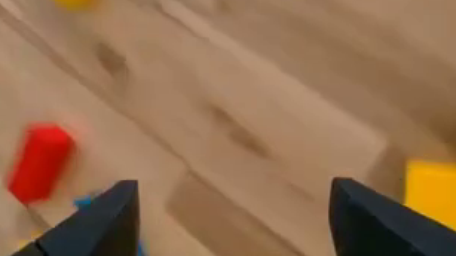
Imagine looking back at the camera from the far side of the scene. Would the red block near 40,162 be on your left or right compared to the yellow block near 437,192? Answer: Right
If something struck the yellow block near 437,192 on its left as seen in the photo, would the yellow block near 437,192 move toward the middle or the edge of the frame? Answer: The edge
